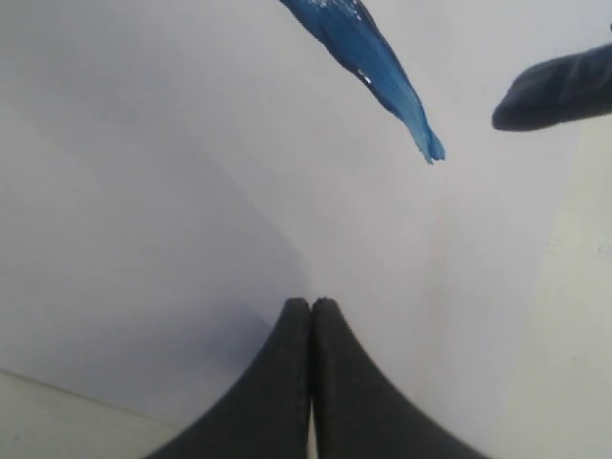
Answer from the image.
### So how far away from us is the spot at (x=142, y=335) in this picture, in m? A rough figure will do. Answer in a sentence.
From where the picture was taken, the spot at (x=142, y=335) is about 0.12 metres away.

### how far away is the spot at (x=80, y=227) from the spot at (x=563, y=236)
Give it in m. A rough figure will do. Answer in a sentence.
The 3D distance between the spot at (x=563, y=236) and the spot at (x=80, y=227) comes to 0.17 metres.

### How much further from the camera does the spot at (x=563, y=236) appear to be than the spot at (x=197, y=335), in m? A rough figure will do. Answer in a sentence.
The distance from the camera to the spot at (x=563, y=236) minus the distance to the spot at (x=197, y=335) comes out to 0.06 metres.

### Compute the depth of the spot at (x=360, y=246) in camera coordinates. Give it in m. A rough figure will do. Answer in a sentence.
The spot at (x=360, y=246) sits 0.14 metres from the camera.

